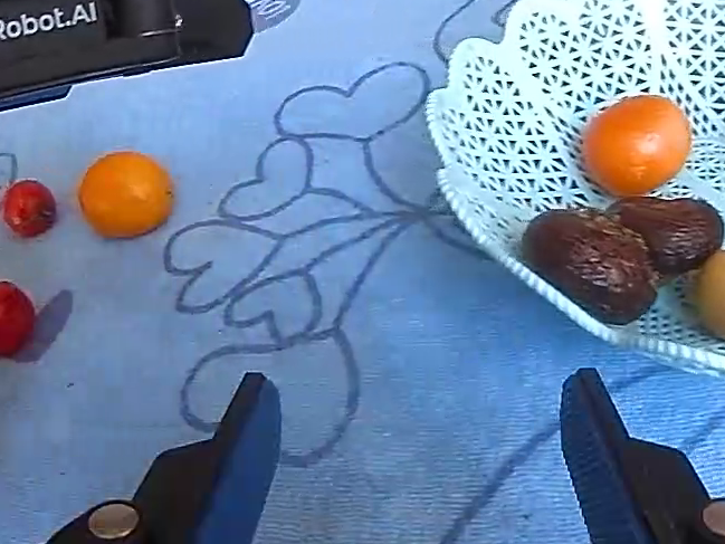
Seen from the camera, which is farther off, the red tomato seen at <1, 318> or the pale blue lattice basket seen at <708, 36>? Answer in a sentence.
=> Looking at the red tomato seen at <1, 318> and the pale blue lattice basket seen at <708, 36>, the one further back is the pale blue lattice basket.
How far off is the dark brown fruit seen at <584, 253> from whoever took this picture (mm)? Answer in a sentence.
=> The dark brown fruit seen at <584, 253> has a depth from the camera of 170 mm.
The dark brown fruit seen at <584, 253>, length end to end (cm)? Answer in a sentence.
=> In the real world, the longest dimension of the dark brown fruit seen at <584, 253> is about 3.9 cm.
